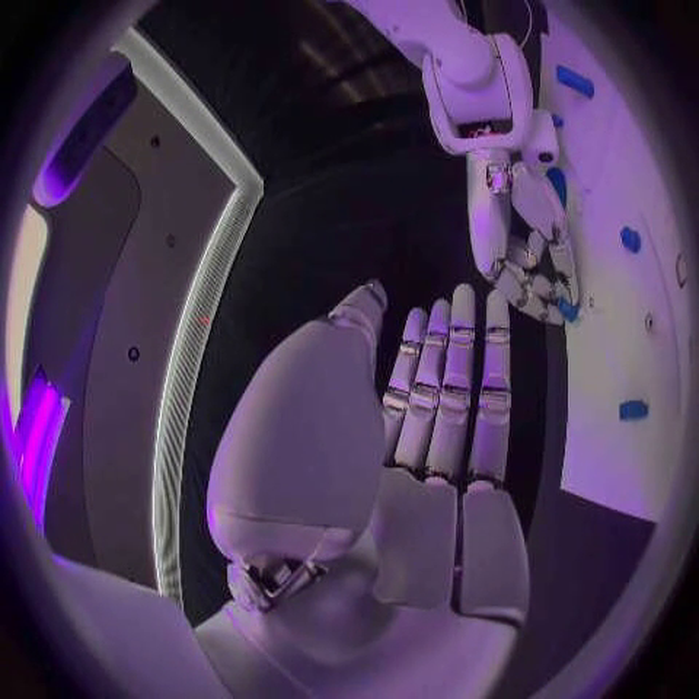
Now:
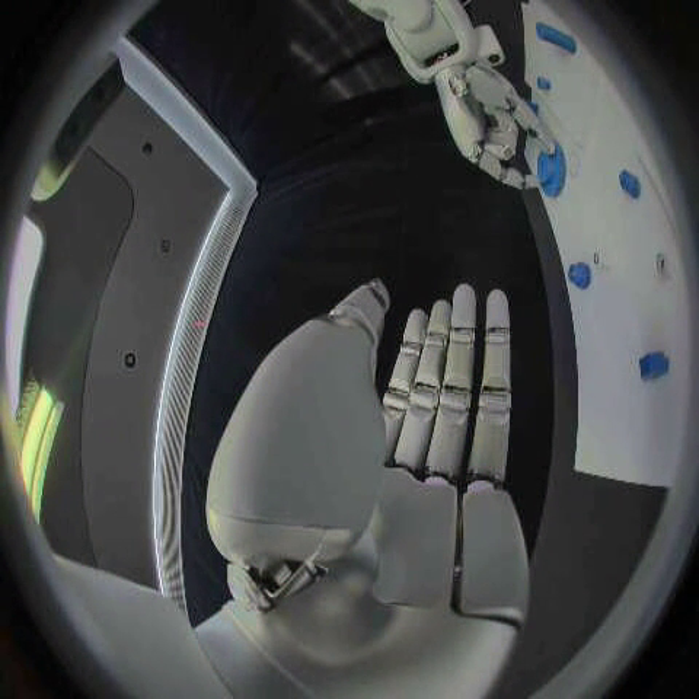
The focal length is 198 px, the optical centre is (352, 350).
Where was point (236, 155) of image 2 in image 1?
[243, 153]
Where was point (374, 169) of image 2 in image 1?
[382, 175]
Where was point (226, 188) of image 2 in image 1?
[233, 186]
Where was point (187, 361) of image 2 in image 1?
[190, 358]
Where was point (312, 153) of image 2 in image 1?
[319, 155]
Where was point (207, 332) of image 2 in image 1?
[211, 330]
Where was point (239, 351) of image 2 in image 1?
[243, 351]
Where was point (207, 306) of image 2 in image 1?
[211, 303]
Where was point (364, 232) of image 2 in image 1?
[371, 239]
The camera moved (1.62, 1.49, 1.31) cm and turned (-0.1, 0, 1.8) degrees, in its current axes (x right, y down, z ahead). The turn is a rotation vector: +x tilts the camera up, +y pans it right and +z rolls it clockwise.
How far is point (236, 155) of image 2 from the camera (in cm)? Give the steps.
Same point in image 1: (243, 153)
Lens distortion: too large to triangulate
Estimated depth: about 106.9 cm
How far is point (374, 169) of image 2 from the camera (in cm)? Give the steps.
Same point in image 1: (382, 175)
Lens distortion: too large to triangulate
Estimated depth: about 82.4 cm
